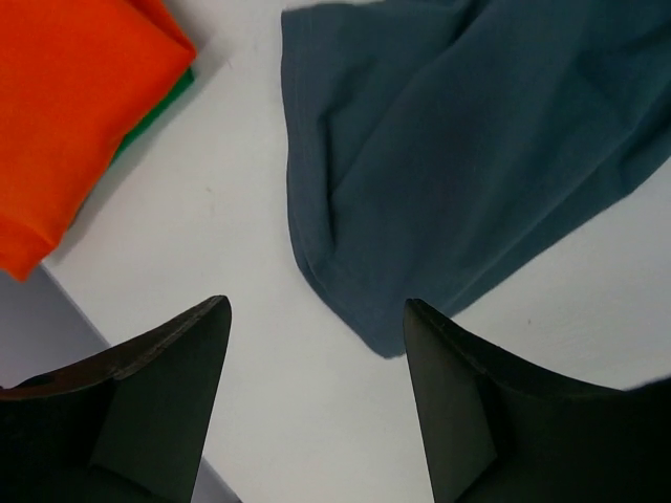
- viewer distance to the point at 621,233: 25.0 cm
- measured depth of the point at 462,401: 8.6 cm
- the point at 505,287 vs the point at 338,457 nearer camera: The point at 505,287
